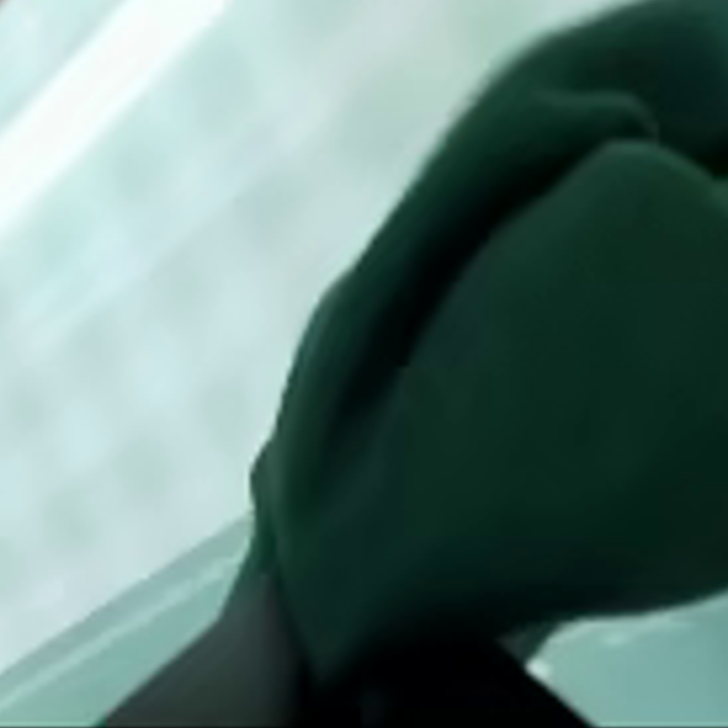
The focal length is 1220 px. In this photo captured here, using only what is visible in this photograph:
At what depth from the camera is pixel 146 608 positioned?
0.736m

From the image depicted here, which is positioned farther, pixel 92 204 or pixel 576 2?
pixel 92 204

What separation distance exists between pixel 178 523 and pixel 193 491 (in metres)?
0.024

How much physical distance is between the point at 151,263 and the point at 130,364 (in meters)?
0.064

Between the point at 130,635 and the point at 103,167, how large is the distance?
11.28 inches

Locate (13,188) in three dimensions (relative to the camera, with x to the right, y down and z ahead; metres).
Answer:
(-0.226, -0.113, 0.778)

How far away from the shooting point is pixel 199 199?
2.267 feet

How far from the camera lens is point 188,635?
719 mm

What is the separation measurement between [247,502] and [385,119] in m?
0.227

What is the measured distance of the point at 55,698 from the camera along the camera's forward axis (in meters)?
0.789

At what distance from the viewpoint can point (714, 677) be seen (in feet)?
1.759

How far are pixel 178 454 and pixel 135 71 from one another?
22.7cm

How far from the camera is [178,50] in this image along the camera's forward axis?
691 millimetres

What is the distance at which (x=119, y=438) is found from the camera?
0.741 meters

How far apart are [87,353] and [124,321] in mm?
39

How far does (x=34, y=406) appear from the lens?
78.3 centimetres

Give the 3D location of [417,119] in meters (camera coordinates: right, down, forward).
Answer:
(0.026, -0.122, 0.607)

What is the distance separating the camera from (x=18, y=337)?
78.7cm

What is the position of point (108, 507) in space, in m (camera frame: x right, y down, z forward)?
(-0.158, 0.089, 0.751)

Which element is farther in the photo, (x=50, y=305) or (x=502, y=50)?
(x=50, y=305)

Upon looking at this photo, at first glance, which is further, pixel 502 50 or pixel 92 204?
pixel 92 204
